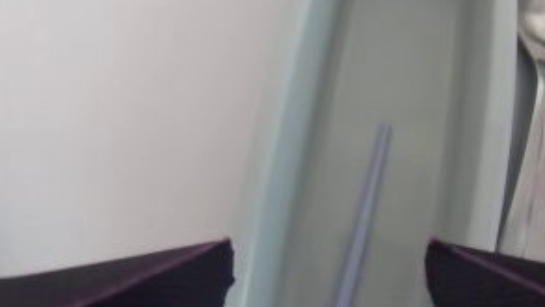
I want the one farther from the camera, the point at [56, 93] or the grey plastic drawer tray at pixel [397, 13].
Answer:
The point at [56, 93].
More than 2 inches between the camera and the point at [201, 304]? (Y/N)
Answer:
Y.
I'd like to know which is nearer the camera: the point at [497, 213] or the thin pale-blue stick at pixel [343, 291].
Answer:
The point at [497, 213].
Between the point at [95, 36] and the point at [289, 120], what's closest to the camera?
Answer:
The point at [289, 120].
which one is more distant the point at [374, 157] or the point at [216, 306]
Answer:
The point at [374, 157].
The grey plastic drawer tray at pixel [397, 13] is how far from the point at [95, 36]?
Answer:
7.4 inches.
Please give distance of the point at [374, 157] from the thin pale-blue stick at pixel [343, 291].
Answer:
2.5 inches.
